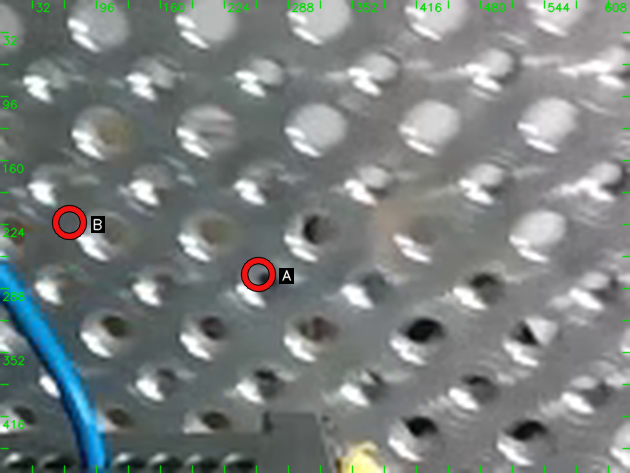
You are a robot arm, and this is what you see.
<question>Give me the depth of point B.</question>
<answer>Approximately 23.0 centimeters</answer>
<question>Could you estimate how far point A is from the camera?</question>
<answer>Approximately 23.3 centimeters</answer>
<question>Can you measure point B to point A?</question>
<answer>Approximately 3.8 centimeters</answer>
